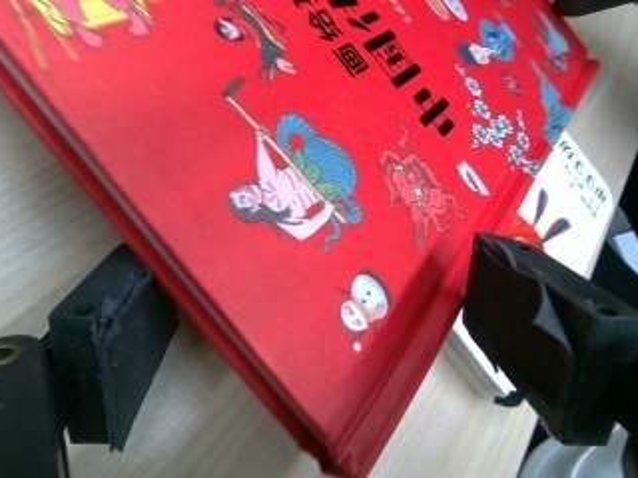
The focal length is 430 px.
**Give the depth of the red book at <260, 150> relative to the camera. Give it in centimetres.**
8.7

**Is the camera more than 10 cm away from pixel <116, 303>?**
nope

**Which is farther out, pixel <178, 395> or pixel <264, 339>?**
pixel <178, 395>

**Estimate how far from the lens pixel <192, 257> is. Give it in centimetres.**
7.2

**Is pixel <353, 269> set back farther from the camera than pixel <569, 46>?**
nope

